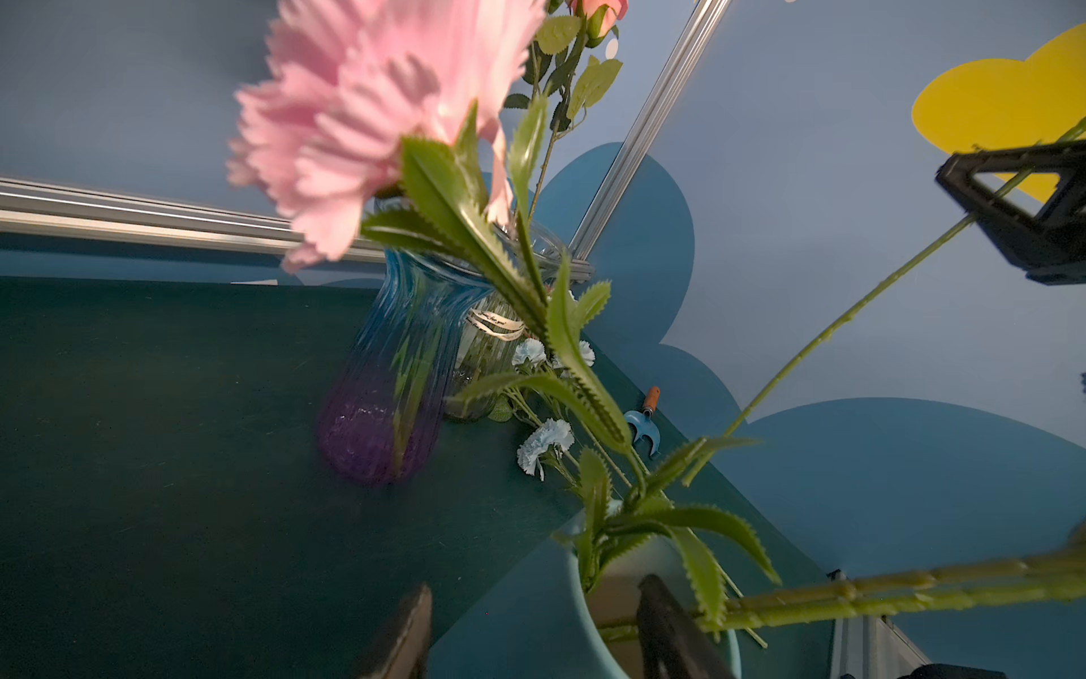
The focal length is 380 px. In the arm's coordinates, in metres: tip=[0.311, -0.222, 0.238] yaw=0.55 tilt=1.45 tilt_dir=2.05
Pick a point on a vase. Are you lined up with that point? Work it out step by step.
Vase: at (379, 422)
Spot straight below the gripper: below the image
Error right in the image ≈ -0.058 m
Error up in the image ≈ 0.173 m
Image right, in the arm's axes = (cos(yaw), sin(yaw)) = (cos(0.55), sin(0.55)) = (0.853, 0.523)
Image up, in the arm's axes = (-sin(yaw), cos(yaw)) = (-0.523, 0.853)
Move = error right · image right + error up · image up = -0.058 · (0.853, 0.523) + 0.173 · (-0.523, 0.853) = (-0.140, 0.117) m
New position = tip + move = (0.311, -0.222) + (-0.140, 0.117) = (0.171, -0.105) m
Distance to move = √((-0.140)² + 0.117²) = 0.182 m
Lined up (within 0.02 m)? 0.182 ≥ 0.02, so no
